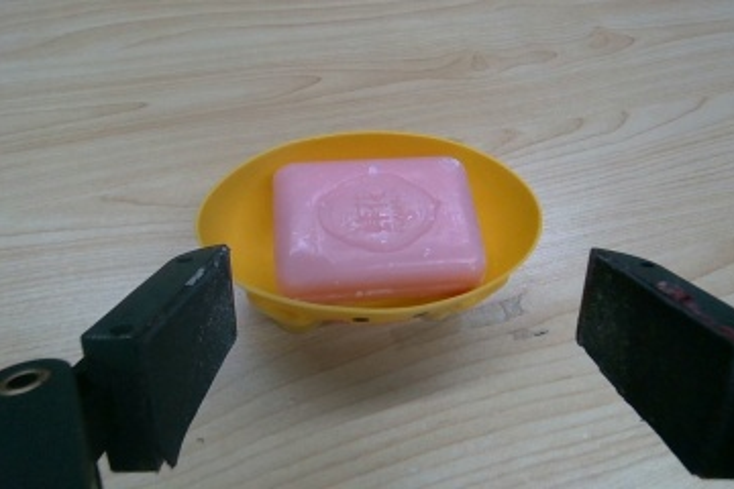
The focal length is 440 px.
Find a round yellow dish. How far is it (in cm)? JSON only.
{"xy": [235, 216], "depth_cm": 16.9}
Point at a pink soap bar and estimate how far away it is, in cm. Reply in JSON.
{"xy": [376, 227], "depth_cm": 16.0}
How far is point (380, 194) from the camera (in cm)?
16.5
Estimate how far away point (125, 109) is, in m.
0.24
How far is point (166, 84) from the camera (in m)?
0.25
